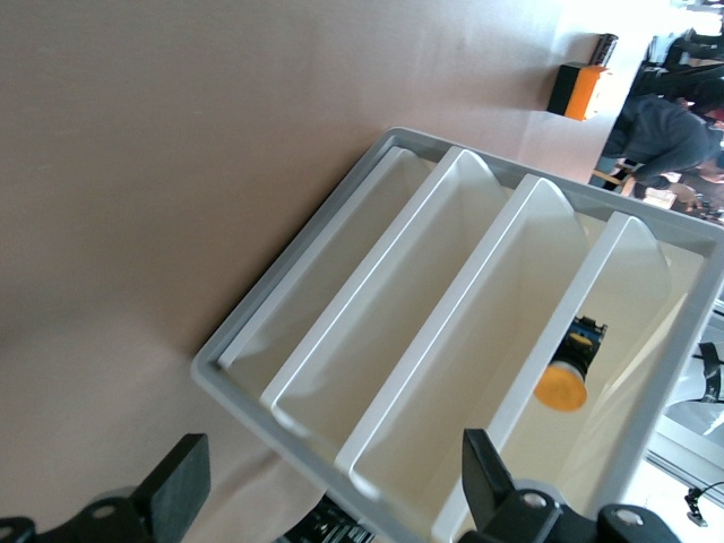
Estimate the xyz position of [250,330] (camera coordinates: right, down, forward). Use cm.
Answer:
(-9.0, 4.3, 34.4)

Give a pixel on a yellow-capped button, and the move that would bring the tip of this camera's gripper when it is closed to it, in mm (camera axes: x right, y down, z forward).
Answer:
(563, 379), offset (149, 10, 140)

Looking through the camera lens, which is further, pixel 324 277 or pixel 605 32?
pixel 605 32

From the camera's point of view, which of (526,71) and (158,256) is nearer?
(158,256)

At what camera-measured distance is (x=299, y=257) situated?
14.26 inches

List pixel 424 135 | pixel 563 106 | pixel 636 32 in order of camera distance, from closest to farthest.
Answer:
pixel 424 135 < pixel 563 106 < pixel 636 32

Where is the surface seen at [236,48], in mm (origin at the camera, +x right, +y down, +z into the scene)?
(-76, -135, 257)

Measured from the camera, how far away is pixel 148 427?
34.1cm

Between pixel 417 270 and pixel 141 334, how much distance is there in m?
0.202

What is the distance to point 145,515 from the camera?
111mm

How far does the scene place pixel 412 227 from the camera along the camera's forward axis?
33.4cm

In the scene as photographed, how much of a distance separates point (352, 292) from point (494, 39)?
371 millimetres

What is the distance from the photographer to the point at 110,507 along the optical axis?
10.5 cm

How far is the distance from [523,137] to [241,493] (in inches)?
26.11

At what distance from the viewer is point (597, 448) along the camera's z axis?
28.5 cm

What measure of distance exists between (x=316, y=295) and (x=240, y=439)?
0.209m

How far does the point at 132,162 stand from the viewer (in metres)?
0.239

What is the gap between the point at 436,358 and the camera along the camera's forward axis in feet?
0.976
